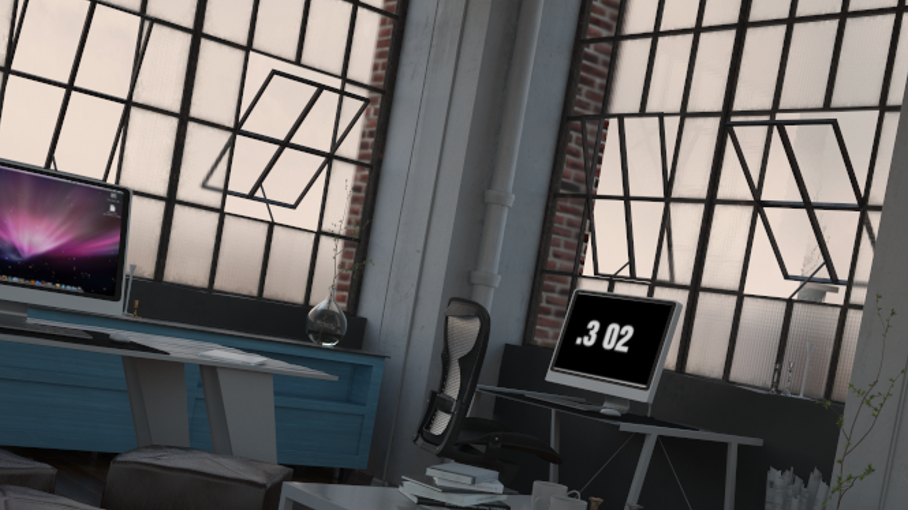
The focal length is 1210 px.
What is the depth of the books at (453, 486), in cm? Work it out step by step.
Edge pixels: (404, 482), (503, 485)
Actual size: about 28.1 cm
Size in the image = sqrt((503 - 404)^2 + (485 - 482)^2) = 99 px
Depth = focal length * actual size / size in the image = 1210 * 28.1 / 99 = 343.4 cm
